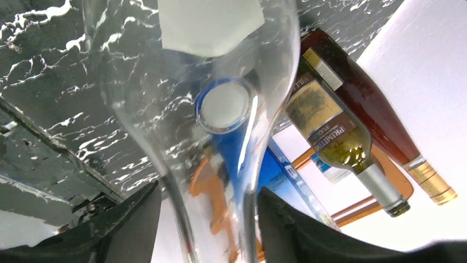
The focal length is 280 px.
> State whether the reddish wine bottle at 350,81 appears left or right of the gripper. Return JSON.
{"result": "right"}
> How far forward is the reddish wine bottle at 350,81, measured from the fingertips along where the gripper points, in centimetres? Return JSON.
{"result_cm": 26.4}
